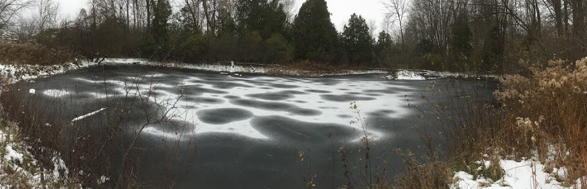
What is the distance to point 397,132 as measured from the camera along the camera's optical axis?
7.90 m

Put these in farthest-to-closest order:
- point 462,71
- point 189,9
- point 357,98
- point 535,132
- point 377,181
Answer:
point 189,9
point 357,98
point 462,71
point 377,181
point 535,132

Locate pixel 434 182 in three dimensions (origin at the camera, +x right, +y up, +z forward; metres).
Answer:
(1.44, -0.90, 4.07)

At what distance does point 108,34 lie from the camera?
84.6ft

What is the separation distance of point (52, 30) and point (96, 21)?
2749 mm

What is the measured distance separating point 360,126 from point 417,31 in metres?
31.7

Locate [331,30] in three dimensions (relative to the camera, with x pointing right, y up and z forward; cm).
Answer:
(263, 438, 2756)

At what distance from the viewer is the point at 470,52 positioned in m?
27.1

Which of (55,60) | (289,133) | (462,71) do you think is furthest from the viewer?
(55,60)

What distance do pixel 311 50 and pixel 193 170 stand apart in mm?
22536

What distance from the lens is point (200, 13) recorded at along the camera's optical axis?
35146mm

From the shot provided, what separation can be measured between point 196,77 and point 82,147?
45.9 ft

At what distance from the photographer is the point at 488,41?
24554 mm

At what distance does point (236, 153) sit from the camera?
6.53 meters

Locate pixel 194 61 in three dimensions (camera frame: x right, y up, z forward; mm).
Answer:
(-7145, 2400, 29264)

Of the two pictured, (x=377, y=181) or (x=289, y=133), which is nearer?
(x=377, y=181)

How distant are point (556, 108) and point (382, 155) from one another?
9.21ft

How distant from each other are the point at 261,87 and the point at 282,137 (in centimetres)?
801

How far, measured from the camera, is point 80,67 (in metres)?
22.9

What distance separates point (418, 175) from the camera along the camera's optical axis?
13.9ft

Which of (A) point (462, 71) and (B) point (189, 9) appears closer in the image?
(A) point (462, 71)

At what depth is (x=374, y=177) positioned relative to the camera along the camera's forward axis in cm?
557

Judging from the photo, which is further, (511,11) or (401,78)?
(401,78)
